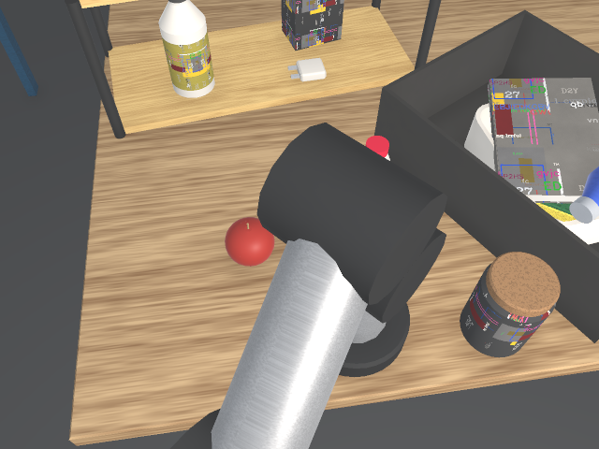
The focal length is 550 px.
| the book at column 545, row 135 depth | 73.9 cm |
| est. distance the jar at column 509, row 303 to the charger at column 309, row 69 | 52.2 cm |
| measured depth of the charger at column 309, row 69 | 90.4 cm |
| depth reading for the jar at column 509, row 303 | 55.6 cm |
